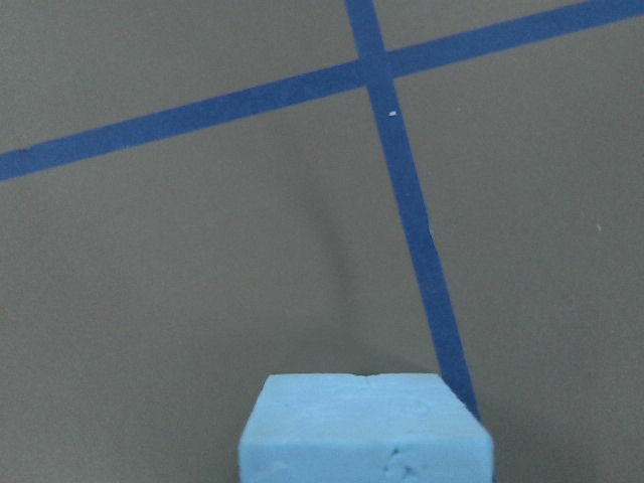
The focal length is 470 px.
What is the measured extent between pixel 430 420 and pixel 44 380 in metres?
0.14

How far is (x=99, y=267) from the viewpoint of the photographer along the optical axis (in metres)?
0.18

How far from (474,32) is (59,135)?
162 millimetres

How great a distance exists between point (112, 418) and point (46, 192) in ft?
0.29

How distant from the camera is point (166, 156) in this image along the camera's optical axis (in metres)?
0.18

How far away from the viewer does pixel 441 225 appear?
0.18 meters

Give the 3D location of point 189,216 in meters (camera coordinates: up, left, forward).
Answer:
(0.010, 0.050, 0.176)

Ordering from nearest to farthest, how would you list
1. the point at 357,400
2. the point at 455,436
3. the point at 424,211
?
the point at 455,436 → the point at 357,400 → the point at 424,211

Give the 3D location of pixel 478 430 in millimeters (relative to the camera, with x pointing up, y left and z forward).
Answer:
(-49, -41, 122)

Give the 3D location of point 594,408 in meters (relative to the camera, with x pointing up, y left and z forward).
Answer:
(-0.062, -0.102, 0.175)

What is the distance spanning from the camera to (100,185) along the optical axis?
0.581 ft

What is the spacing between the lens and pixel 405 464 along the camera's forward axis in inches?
4.62

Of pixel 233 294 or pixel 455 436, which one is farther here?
pixel 233 294

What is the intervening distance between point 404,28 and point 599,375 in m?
0.15

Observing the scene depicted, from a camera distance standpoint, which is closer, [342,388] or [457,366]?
[342,388]

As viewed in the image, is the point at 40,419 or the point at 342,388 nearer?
the point at 342,388

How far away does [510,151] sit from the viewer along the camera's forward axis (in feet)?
0.58

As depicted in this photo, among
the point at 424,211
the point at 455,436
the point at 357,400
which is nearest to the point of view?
the point at 455,436

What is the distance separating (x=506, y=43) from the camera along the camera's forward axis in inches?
6.93

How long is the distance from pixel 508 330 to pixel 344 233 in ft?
0.23

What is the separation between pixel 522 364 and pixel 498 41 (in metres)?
0.12

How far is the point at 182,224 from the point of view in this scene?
0.18 metres

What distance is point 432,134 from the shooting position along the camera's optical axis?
0.18 m
